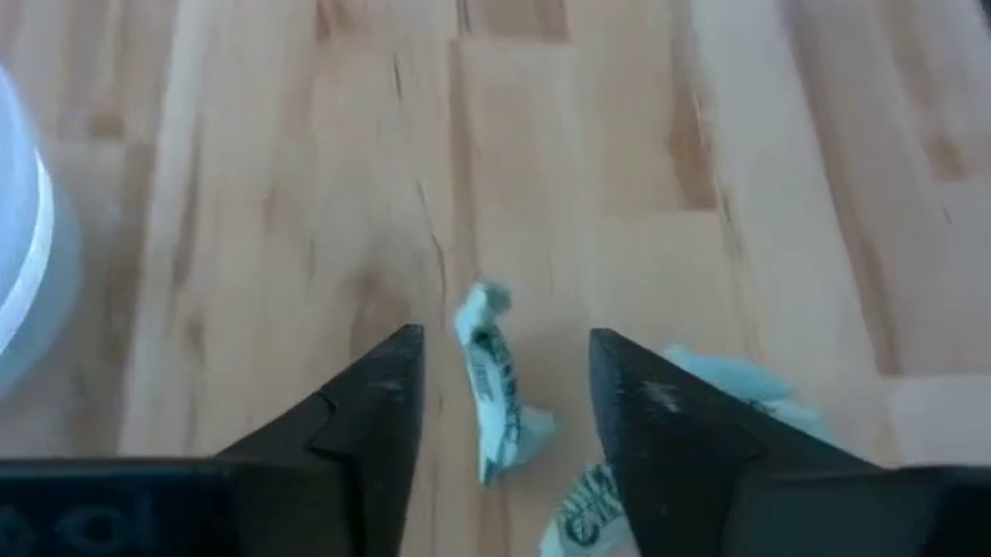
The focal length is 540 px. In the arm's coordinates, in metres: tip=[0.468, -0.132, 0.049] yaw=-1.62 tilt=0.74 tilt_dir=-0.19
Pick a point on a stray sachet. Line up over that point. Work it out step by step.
Stray sachet: at (516, 425)
Going straight down, the gripper lands at: (495, 378)
Error right in the picture ≈ 0.007 m
Error up in the picture ≈ -0.011 m
Picture right, in the arm's axes = (cos(yaw), sin(yaw)) = (cos(-1.62), sin(-1.62)) = (-0.049, -0.999)
Picture up, in the arm's axes = (-sin(yaw), cos(yaw)) = (0.999, -0.049)
Move = error right × picture right + error up × picture up = 0.007 × (-0.049, -0.999) + (-0.011) × (0.999, -0.049) = (-0.011, -0.006) m
Goal = tip + move = (0.468, -0.132) + (-0.011, -0.006) = (0.457, -0.138) m
Length of the move = √((-0.011)² + (-0.006)²) = 0.013 m
Lined up before moving (within 0.02 m)? 0.013 < 0.02, so yes
